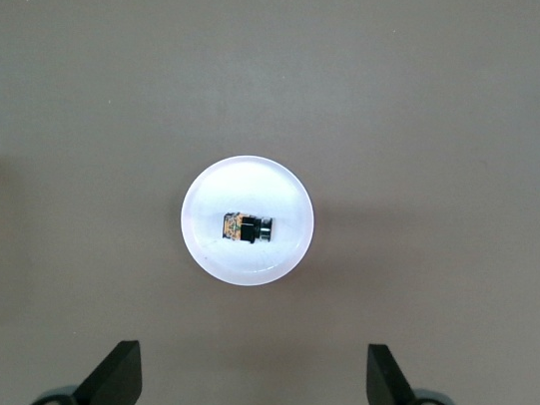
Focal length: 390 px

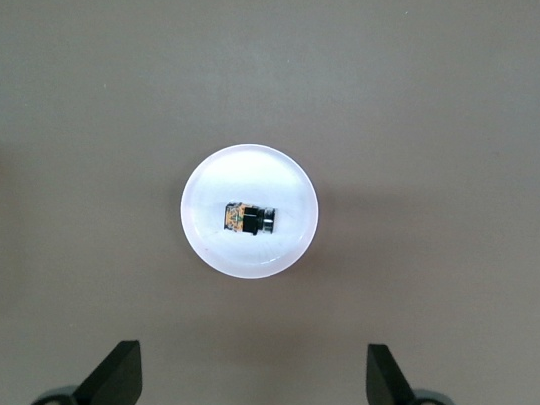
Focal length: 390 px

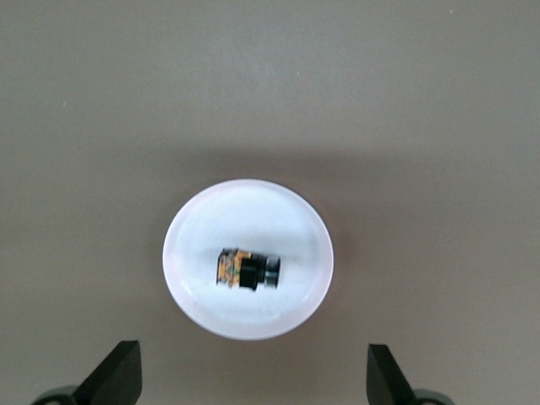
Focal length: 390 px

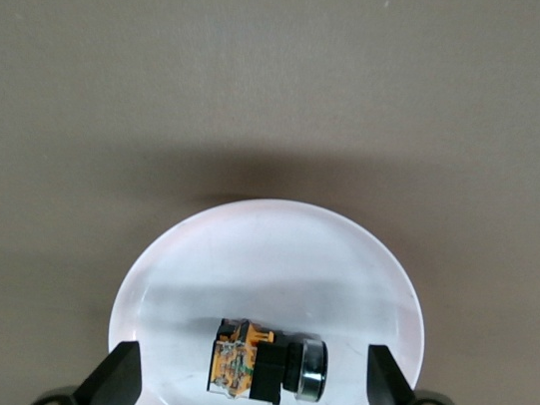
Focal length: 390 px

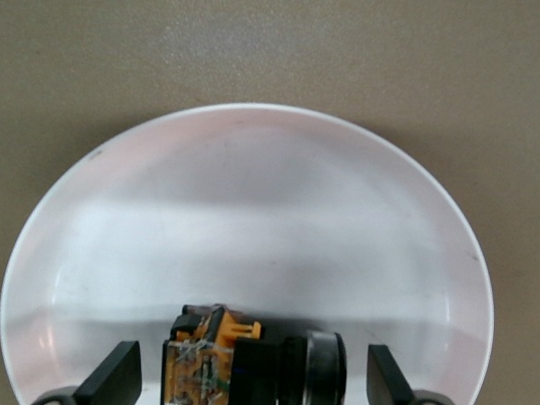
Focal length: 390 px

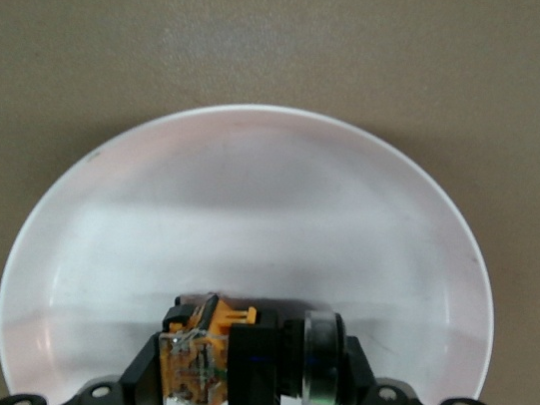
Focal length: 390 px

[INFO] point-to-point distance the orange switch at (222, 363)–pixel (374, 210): 8 centimetres
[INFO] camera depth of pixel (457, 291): 15 centimetres
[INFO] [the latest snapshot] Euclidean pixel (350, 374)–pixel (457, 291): 6 centimetres
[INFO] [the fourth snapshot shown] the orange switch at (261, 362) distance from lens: 21 centimetres
